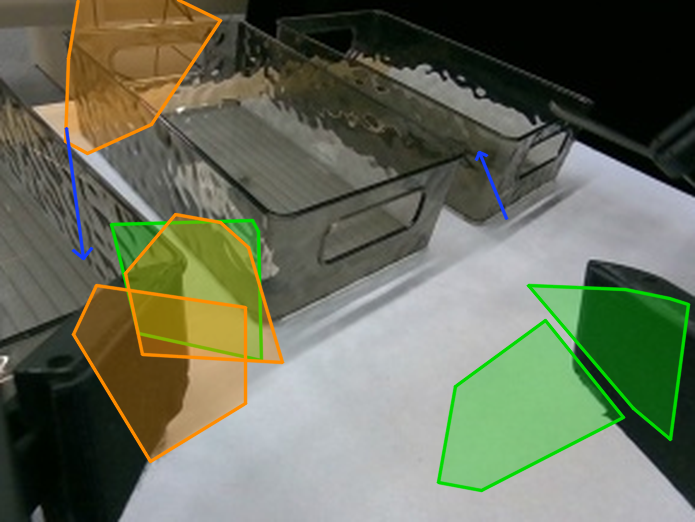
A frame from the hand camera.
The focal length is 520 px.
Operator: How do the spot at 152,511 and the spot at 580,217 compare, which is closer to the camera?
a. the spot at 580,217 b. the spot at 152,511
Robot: b. the spot at 152,511
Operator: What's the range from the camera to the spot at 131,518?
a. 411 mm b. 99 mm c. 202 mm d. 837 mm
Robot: c. 202 mm
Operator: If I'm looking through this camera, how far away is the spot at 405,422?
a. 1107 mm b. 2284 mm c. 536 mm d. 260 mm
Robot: d. 260 mm
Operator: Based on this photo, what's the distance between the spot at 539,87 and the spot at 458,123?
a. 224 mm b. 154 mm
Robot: b. 154 mm
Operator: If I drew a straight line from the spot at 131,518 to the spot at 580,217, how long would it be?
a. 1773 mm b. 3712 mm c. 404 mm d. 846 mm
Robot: c. 404 mm
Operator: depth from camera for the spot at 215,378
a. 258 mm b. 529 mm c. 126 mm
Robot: a. 258 mm
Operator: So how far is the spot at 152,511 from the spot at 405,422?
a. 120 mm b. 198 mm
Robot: a. 120 mm
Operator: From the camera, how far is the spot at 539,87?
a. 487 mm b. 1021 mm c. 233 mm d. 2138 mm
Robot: a. 487 mm
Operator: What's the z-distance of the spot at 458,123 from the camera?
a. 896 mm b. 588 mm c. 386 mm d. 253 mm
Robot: c. 386 mm
